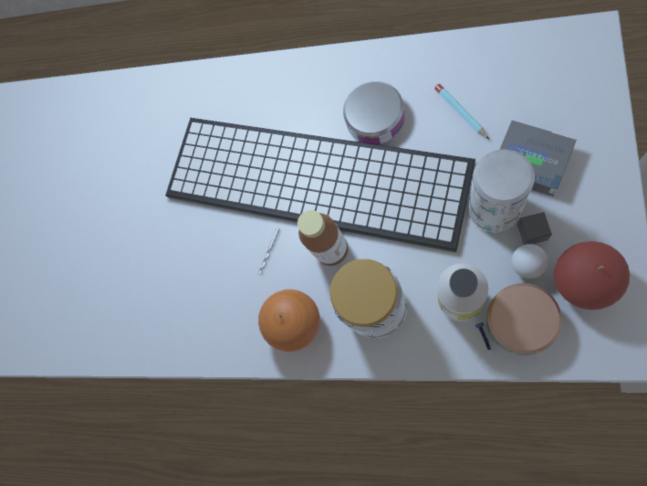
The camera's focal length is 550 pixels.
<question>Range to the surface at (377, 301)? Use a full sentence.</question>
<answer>In this image, the depth of the surface at (377, 301) is roughly 60.2 cm.</answer>
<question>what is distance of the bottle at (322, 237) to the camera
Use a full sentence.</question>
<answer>Measured from the camera, the bottle at (322, 237) is 65.5 cm away.</answer>
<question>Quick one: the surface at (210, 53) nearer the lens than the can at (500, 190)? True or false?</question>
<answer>false</answer>
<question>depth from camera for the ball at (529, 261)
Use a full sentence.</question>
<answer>The camera is separated from the ball at (529, 261) by 65.7 cm.</answer>
